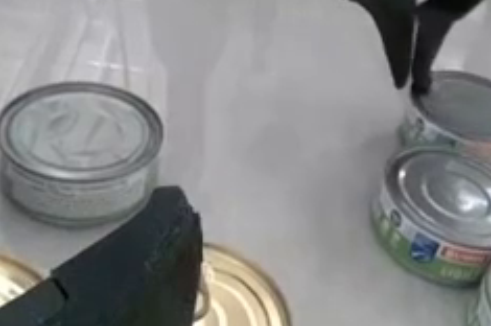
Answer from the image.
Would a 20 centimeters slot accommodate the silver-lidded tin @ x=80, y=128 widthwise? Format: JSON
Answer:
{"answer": true}
